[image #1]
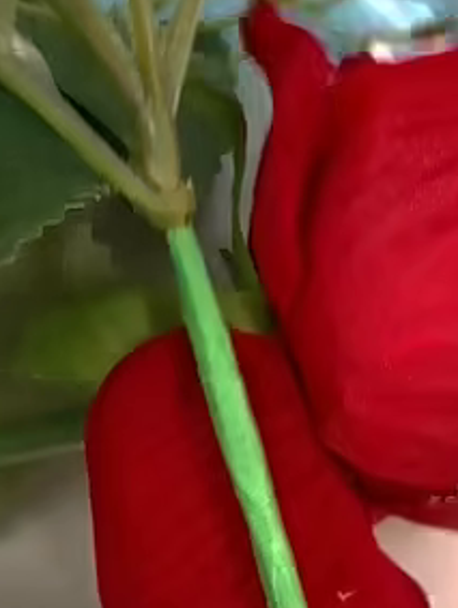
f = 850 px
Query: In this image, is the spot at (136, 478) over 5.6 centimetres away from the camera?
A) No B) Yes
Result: B
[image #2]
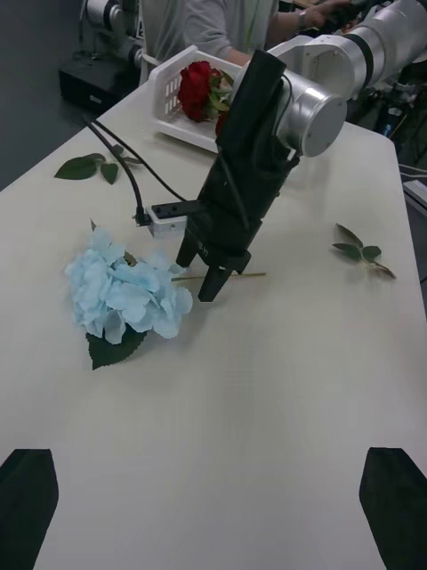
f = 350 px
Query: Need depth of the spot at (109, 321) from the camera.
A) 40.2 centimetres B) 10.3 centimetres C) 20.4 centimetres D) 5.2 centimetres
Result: A
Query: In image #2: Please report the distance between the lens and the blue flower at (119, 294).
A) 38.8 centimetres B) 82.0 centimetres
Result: A
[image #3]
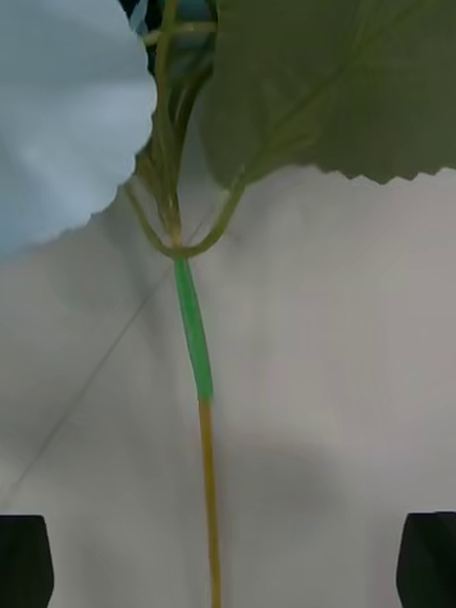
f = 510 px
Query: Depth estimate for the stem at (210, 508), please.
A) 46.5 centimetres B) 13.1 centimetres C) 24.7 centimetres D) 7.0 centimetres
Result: B
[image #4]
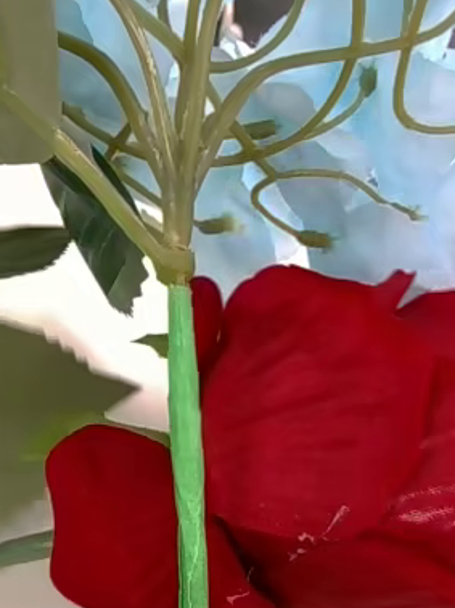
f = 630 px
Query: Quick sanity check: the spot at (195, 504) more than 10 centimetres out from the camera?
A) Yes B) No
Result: B
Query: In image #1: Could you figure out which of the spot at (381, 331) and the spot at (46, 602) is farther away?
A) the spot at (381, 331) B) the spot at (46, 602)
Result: B
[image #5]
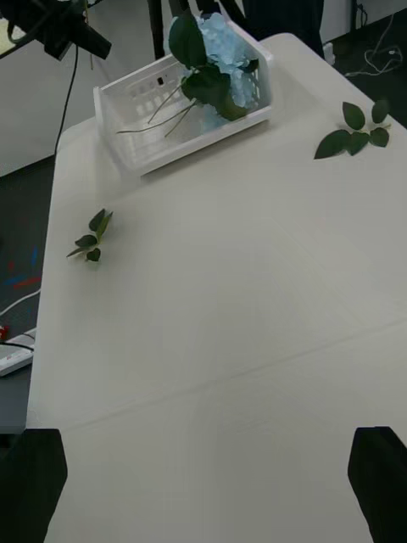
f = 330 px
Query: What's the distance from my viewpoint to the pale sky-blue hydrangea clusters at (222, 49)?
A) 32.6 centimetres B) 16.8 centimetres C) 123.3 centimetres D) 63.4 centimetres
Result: D
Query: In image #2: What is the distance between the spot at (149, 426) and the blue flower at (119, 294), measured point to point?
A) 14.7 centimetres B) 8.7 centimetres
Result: A
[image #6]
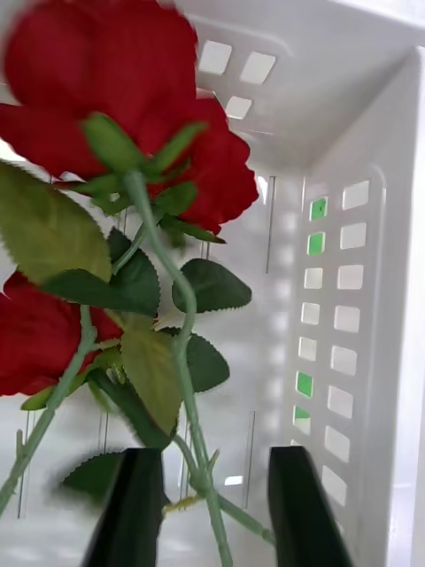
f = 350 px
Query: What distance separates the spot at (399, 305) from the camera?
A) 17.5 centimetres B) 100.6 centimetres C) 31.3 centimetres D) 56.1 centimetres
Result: A
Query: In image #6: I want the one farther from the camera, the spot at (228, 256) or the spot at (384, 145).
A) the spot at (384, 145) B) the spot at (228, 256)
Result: B
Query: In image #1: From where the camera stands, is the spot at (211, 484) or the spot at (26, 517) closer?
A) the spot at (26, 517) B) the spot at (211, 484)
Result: B
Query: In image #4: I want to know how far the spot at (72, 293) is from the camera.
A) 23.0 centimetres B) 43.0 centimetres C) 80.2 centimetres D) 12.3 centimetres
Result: A
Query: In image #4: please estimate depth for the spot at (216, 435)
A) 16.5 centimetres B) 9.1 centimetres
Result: B
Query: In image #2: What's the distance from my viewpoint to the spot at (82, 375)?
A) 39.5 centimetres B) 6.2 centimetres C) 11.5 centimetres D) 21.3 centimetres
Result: A
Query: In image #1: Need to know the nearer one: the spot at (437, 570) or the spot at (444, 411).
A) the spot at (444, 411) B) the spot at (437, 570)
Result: A
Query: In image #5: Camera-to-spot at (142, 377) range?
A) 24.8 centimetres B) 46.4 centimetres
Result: B
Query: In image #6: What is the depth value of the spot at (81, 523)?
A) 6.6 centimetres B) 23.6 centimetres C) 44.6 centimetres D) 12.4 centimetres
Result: B
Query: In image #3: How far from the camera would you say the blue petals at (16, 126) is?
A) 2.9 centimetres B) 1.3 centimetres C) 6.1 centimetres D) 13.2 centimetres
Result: C
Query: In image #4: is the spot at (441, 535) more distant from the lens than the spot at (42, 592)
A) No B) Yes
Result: A
